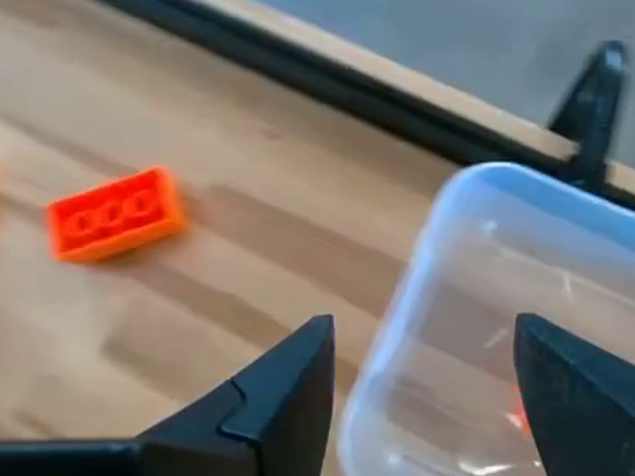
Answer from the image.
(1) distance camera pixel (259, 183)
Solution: The camera is 29.7 centimeters from pixel (259, 183).
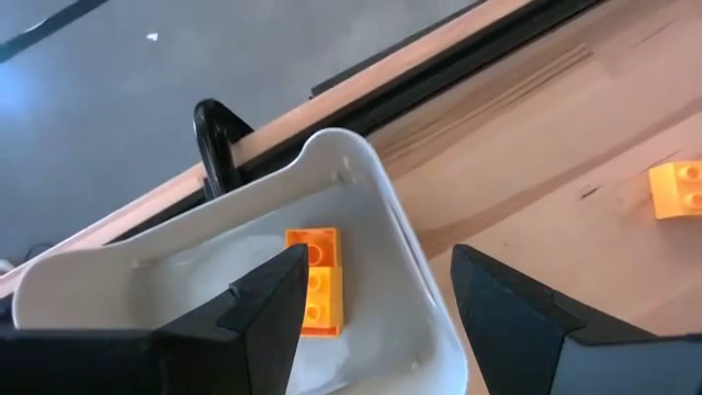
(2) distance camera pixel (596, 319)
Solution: The camera is 6.4 centimeters from pixel (596, 319).
